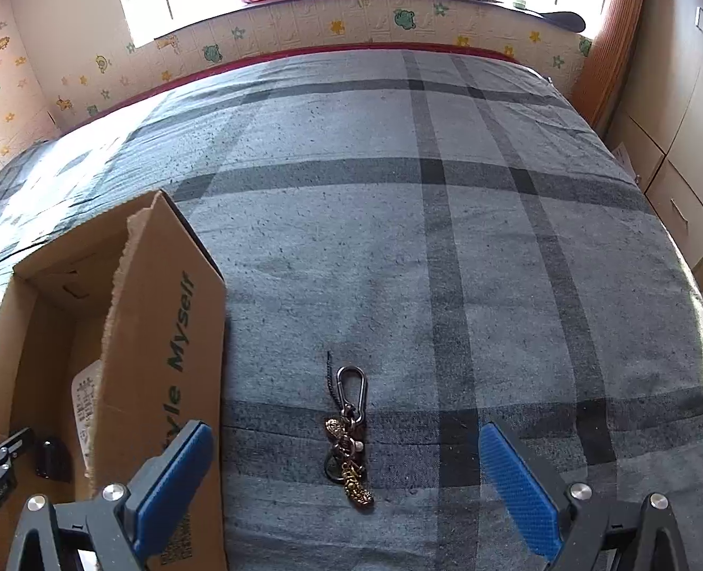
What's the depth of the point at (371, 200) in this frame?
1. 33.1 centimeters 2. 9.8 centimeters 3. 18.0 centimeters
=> 1. 33.1 centimeters
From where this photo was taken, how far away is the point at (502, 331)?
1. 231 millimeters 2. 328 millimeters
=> 1. 231 millimeters
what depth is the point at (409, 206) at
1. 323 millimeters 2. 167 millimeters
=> 1. 323 millimeters
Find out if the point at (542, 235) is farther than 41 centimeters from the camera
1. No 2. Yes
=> 1. No
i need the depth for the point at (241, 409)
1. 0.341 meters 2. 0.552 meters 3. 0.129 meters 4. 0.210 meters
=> 4. 0.210 meters
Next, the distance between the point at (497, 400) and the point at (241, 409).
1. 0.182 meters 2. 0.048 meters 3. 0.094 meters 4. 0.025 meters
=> 1. 0.182 meters
